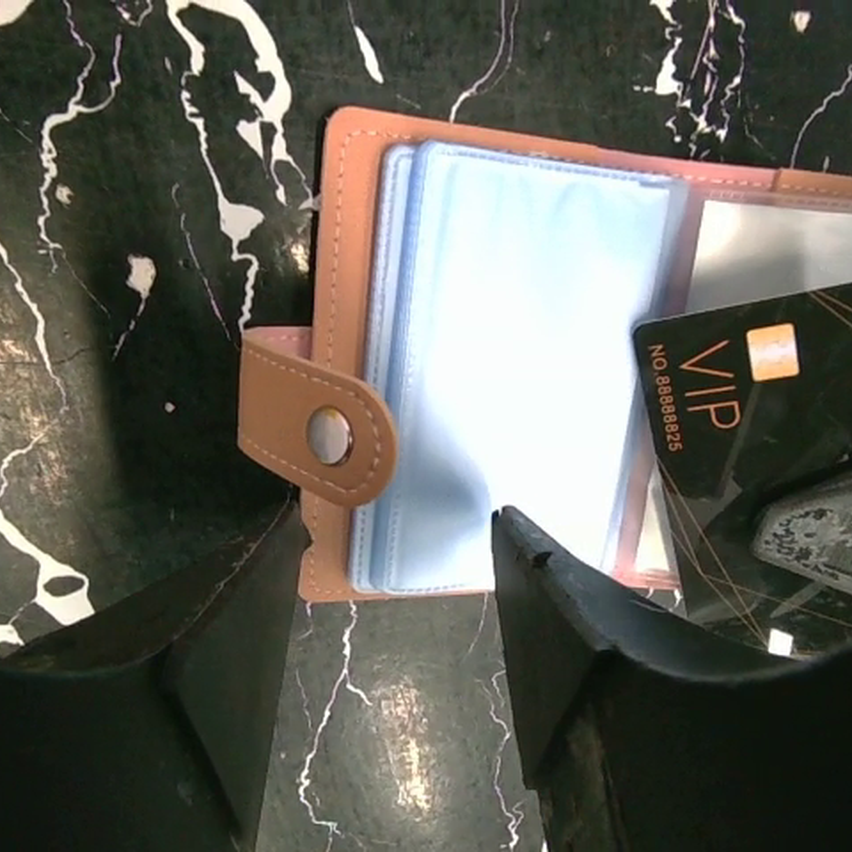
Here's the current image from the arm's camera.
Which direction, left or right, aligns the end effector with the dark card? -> Right.
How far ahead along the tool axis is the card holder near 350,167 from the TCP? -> 4.2 cm.
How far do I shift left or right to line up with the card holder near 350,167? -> Left: 0.8 cm.
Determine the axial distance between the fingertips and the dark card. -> 1.8 cm.
